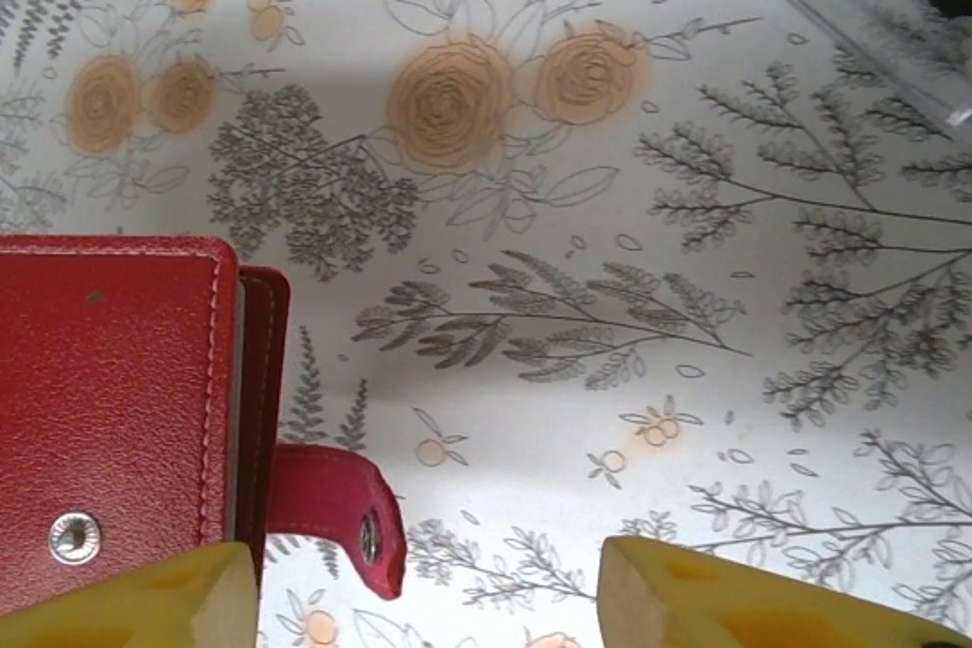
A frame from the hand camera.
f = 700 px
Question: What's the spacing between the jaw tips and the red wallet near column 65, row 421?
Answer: 6.8 cm

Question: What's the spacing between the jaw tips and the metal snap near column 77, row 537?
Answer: 6.2 cm

